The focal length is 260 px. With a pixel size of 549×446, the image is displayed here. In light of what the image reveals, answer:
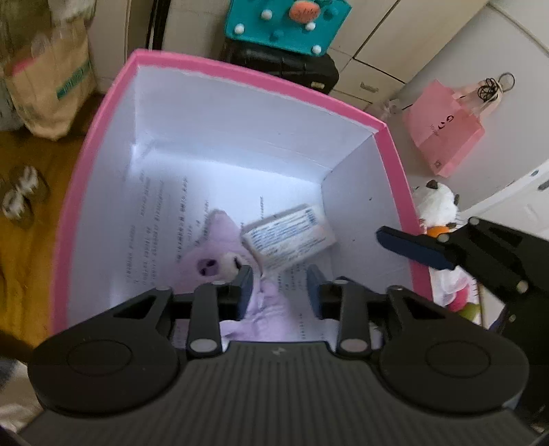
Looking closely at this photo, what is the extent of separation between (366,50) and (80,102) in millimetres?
1094

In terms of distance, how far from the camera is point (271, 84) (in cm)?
16.2

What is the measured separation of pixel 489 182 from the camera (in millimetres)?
653

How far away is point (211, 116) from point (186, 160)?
0.193ft

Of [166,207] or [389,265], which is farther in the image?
[166,207]

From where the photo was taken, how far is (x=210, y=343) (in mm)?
60

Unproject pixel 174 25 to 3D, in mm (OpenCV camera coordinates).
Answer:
(-332, -603, 620)

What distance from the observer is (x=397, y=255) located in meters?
0.176

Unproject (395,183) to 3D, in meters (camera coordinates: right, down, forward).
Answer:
(0.093, -0.022, 0.186)

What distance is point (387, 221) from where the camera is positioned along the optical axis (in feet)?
0.619

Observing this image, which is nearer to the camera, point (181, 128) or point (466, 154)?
point (181, 128)

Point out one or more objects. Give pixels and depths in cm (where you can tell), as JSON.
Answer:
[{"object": "white tissue pack", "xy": [287, 236], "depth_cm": 21.6}, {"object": "purple plush toy", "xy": [219, 260], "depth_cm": 16.7}, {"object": "pink box", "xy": [240, 73], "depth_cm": 15.2}, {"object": "paper bag", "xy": [51, 85]}, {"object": "pink bag", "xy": [446, 126], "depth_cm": 76.3}]

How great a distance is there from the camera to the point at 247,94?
16.7 centimetres

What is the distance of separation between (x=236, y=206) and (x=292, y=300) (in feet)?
0.320

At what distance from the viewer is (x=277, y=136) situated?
0.693 feet

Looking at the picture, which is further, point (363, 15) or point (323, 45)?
point (363, 15)

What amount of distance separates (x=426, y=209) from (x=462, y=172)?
683mm

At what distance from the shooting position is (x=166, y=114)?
0.177m
